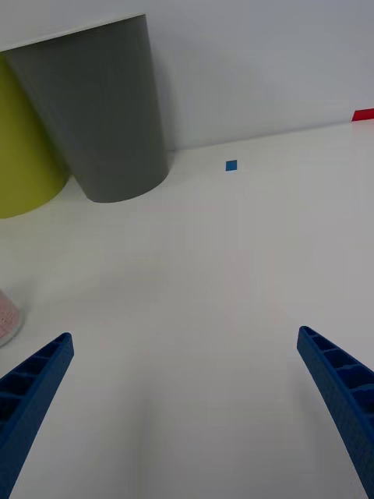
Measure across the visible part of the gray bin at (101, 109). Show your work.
Real span ≈ 23.1 cm
Edges: (72, 30), (120, 201)
Apparent span = √((120 − 72)² + (201 − 30)²) = 178 px
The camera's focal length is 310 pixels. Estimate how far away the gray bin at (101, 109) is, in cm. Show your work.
Depth = focal length × real span ÷ apparent span = 310 × 23.1 ÷ 178 = 40.2 cm
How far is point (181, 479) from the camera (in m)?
0.189
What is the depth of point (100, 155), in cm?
44.3
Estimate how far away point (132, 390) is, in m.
0.242
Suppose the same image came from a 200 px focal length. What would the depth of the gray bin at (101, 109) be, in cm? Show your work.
Depth = focal length × real span ÷ apparent span = 200 × 23.1 ÷ 178 = 26.0 cm
